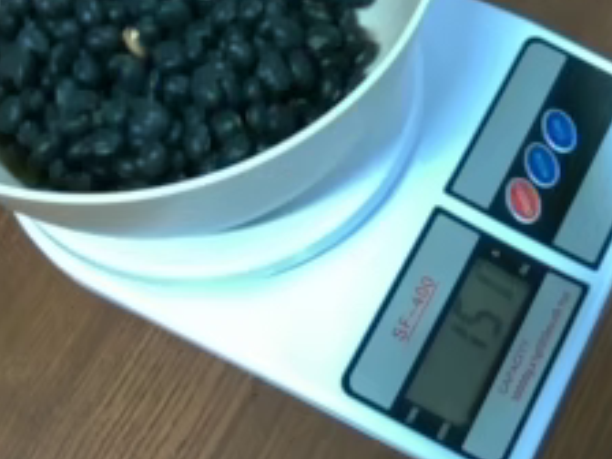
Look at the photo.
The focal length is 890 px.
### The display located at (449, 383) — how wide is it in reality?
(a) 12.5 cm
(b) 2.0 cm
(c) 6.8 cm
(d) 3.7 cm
b

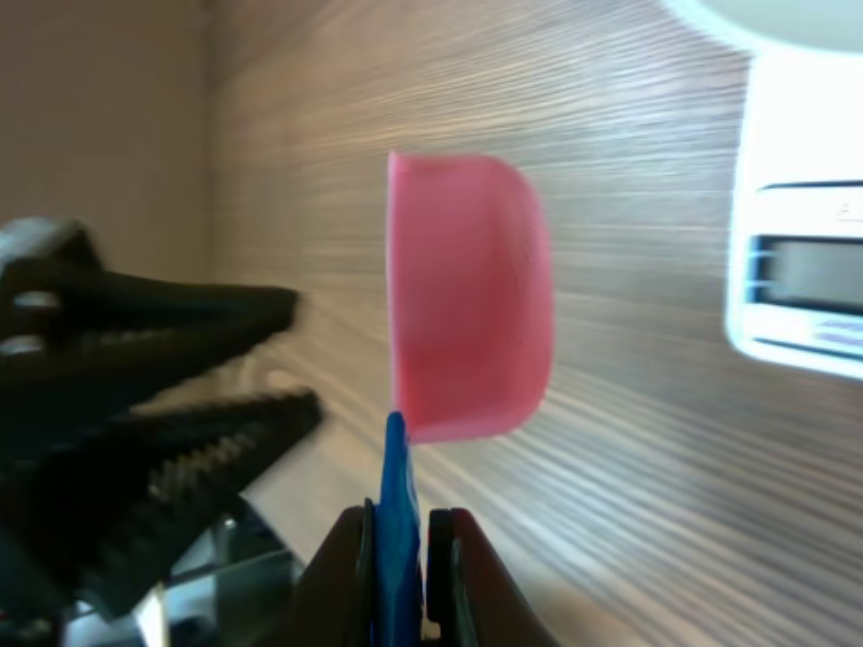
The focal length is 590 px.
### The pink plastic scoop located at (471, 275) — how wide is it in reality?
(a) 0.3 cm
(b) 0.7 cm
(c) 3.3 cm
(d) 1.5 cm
c

